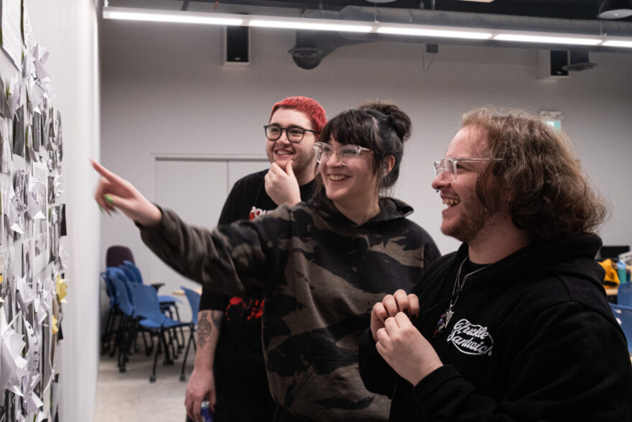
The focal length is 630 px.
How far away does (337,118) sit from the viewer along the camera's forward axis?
1.61 metres

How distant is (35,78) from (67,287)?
33.1 inches

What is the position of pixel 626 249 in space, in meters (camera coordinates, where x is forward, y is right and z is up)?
(9.72, 4.85, -0.59)

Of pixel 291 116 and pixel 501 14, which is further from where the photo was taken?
pixel 501 14

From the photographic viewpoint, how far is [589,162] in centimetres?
1054

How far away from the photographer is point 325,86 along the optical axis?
9.49 m

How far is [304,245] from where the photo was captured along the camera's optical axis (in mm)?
1474

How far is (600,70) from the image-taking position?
10604 mm

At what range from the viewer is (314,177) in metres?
1.97

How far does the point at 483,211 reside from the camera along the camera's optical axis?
1194mm

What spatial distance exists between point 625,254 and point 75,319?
7.80m

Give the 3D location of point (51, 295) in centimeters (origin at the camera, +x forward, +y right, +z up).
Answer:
(133, -56, -18)

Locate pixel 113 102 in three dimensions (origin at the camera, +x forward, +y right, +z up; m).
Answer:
(8.66, -2.77, 1.48)

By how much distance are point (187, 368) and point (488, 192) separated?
19.5ft

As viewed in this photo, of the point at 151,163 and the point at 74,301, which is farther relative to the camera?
the point at 151,163

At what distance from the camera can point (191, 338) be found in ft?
20.6

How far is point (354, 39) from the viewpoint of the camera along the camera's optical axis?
834 centimetres

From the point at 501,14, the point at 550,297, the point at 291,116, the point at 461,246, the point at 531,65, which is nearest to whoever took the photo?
the point at 550,297

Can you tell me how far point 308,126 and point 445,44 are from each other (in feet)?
26.4

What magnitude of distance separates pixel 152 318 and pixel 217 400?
15.0ft

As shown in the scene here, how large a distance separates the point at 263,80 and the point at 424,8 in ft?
8.21

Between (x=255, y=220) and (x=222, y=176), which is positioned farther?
(x=222, y=176)

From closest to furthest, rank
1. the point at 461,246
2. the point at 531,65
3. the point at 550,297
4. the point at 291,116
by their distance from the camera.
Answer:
the point at 550,297 → the point at 461,246 → the point at 291,116 → the point at 531,65
